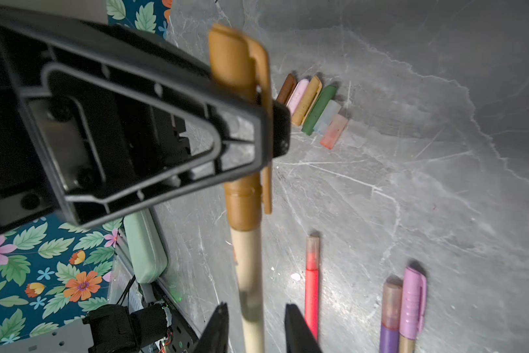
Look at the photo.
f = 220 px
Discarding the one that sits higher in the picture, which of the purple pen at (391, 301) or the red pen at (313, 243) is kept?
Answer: the purple pen
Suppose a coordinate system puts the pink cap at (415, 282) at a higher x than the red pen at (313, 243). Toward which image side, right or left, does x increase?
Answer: right
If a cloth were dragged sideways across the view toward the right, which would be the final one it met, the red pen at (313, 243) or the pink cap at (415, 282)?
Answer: the pink cap
